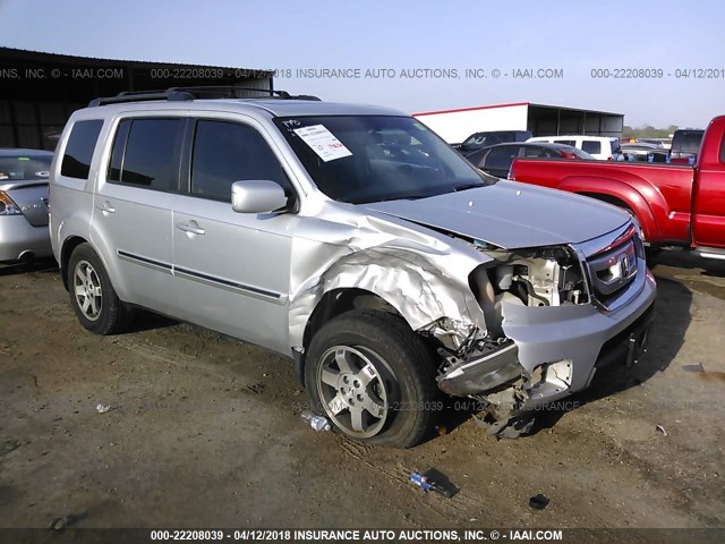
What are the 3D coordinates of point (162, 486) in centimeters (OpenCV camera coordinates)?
(-100, 107, 312)

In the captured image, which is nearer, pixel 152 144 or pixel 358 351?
pixel 358 351

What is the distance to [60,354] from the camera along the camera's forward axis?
4.93 metres

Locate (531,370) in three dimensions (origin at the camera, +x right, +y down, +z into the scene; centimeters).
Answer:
(79, 46, 291)

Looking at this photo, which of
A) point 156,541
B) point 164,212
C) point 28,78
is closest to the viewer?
point 156,541

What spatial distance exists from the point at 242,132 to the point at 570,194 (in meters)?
2.27

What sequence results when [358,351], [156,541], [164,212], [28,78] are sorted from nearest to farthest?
[156,541] → [358,351] → [164,212] → [28,78]

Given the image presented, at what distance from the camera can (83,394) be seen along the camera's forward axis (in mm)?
4184

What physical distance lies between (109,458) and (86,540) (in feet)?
2.26

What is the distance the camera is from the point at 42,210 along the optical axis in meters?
7.34

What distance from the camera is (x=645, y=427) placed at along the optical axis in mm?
3633

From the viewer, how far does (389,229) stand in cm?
323

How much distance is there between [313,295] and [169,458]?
3.83 feet

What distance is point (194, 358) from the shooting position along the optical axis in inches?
188

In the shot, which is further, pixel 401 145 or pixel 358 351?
pixel 401 145

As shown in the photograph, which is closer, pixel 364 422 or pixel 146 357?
pixel 364 422

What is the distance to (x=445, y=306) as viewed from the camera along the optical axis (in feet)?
9.80

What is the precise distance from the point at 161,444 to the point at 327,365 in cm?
104

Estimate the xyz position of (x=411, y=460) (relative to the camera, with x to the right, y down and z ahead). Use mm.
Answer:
(260, 997, 3307)

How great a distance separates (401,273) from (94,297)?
3.18m

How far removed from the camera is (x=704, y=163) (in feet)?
20.6

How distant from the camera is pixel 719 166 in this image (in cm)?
620

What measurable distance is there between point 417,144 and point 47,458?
3.05m
